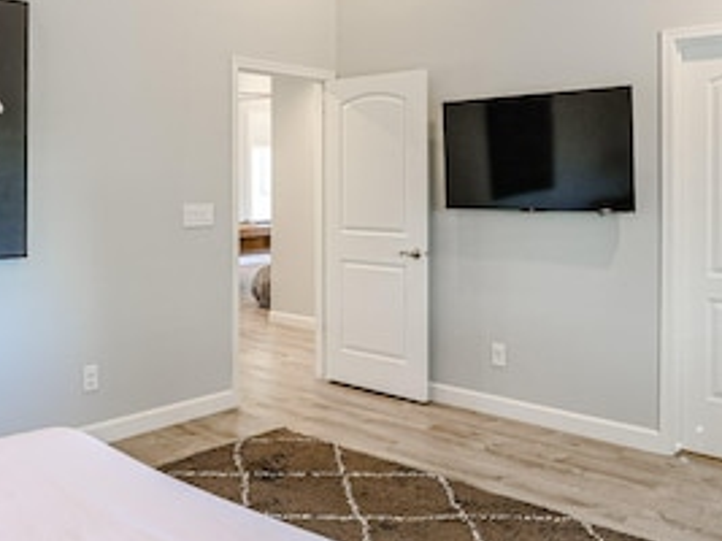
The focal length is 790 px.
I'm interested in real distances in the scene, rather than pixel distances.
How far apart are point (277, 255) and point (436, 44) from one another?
3275 mm

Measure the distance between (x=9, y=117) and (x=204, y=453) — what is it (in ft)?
6.11

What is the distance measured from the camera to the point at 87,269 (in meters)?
3.92

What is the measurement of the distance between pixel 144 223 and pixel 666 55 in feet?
9.20

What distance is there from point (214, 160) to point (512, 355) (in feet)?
6.69

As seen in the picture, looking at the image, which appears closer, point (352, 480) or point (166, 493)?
point (166, 493)

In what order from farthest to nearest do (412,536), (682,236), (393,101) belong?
(393,101)
(682,236)
(412,536)

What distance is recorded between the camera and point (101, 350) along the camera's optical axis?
403cm

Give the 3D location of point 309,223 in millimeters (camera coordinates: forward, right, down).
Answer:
(7107, -486, -449)

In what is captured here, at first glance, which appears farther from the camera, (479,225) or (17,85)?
(479,225)

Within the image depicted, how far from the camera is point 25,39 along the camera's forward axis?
3453mm

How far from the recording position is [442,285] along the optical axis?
4892 mm

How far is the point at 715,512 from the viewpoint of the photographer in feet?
11.5

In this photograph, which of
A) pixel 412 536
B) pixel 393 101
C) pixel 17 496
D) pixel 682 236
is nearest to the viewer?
pixel 17 496

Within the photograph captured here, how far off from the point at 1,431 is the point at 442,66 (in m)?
3.13

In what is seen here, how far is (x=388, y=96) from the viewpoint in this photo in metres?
4.87

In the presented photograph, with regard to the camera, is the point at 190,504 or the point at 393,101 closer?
the point at 190,504

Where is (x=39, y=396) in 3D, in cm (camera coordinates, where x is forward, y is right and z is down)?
(377, -156, 60)

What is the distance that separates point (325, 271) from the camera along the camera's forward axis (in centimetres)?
528

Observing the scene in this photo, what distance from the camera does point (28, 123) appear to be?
3.54 metres

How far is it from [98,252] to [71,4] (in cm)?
125

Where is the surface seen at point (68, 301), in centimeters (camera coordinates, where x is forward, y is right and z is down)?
(385, -146, 15)

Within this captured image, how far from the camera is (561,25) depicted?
4.25 metres
